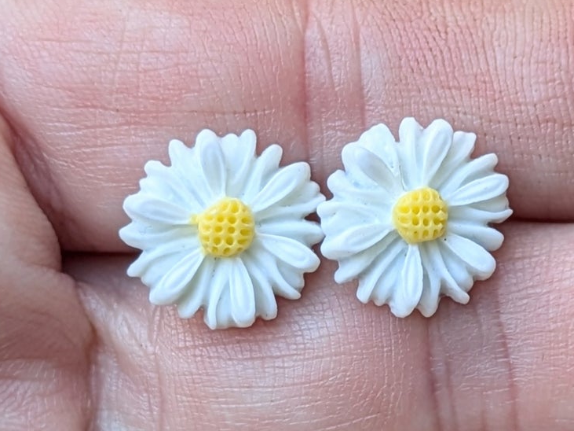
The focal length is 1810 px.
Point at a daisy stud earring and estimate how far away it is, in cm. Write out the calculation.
Location: (224, 230)
Edge pixels: (131, 245), (321, 200)
Span in pixels = √((321 - 131)² + (245 - 200)²) = 195 px
True span ≈ 1.6 cm
Depth = focal length · true span / span in pixels = 1810 · 1.6 / 195 = 14.9 cm
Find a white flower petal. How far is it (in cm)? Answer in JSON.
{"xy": [407, 284], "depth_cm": 14.7}
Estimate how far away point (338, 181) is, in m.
0.148
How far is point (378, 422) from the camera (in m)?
0.149
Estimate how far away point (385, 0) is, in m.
0.151
